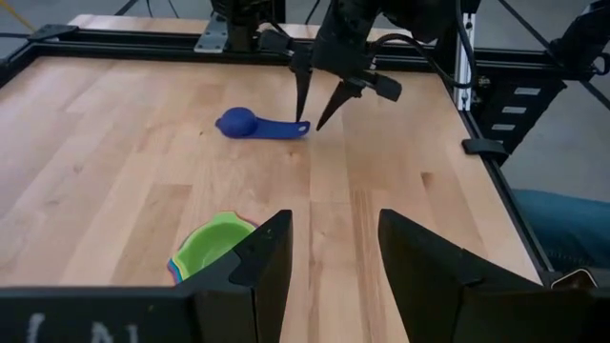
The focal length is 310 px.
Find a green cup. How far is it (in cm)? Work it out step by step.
Location: (213, 239)
Endpoints: (171, 271), (241, 218)
Span in pixels = sqrt((241 - 171)^2 + (271 - 218)^2) = 88 px
Actual span: about 6.5 cm
Distance = focal length * actual span / span in pixels = 310 * 6.5 / 88 = 22.9 cm
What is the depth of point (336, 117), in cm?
45.7
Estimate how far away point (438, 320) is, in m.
0.067
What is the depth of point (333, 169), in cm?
38.7
